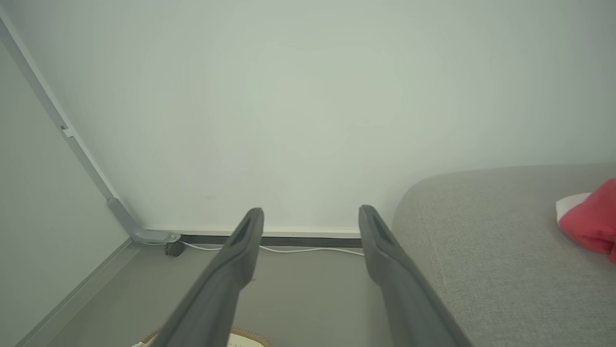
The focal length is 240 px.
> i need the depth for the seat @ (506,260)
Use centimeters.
Approx. 24.4 centimetres
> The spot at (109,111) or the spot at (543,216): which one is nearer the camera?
The spot at (543,216)
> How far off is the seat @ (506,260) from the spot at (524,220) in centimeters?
Approx. 7.3 centimetres
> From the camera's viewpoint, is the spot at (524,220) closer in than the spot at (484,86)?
Yep
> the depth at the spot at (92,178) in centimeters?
Approx. 77.6 centimetres
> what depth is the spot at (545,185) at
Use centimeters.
Approx. 32.4 centimetres
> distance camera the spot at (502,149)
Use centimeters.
Approx. 51.9 centimetres
